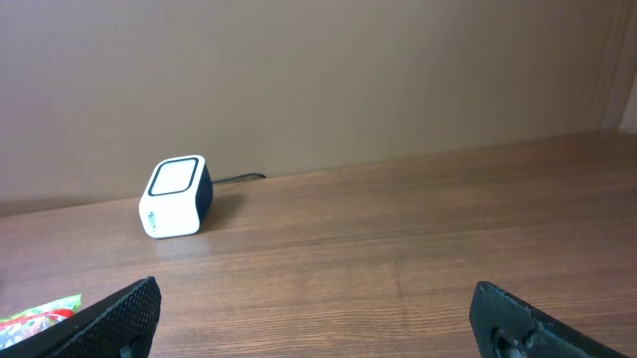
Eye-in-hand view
Suppose someone pokes the candy bag at (35, 315) so it slides right in the picture; does it go toward the centre or away from the centre of the frame? -> Toward the centre.
Which side of the frame should the arm head for if it wants to avoid the scanner at (177, 196): left or right? -> Right.
With sorted(objs, key=lambda o: -o.x), would the candy bag at (35, 315) appear before or after a detection at the image's centre column? -> After.
